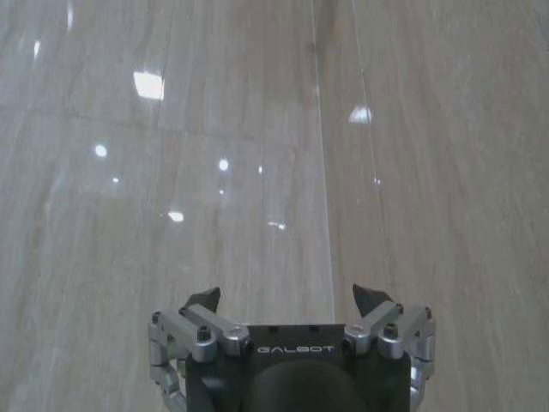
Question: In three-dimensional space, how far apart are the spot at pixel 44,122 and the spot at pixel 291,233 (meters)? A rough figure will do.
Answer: Approximately 0.66m.

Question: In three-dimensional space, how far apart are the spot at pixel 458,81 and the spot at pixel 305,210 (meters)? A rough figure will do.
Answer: Approximately 0.45m.

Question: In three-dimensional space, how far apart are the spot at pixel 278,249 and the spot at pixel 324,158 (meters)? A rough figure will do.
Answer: Approximately 0.27m.

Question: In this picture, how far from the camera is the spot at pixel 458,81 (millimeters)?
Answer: Roughly 371mm.

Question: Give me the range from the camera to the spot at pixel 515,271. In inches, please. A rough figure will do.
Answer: Maybe 11in.

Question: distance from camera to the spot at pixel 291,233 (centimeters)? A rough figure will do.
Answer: 74cm from the camera.

